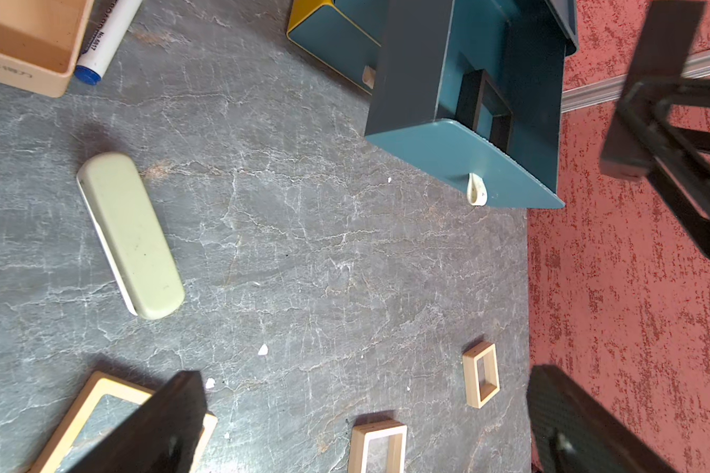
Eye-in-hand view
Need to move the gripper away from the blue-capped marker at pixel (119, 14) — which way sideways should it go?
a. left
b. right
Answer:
b
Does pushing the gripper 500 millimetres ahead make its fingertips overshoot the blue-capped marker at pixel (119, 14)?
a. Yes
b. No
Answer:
a
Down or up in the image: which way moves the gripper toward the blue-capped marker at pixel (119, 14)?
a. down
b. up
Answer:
b
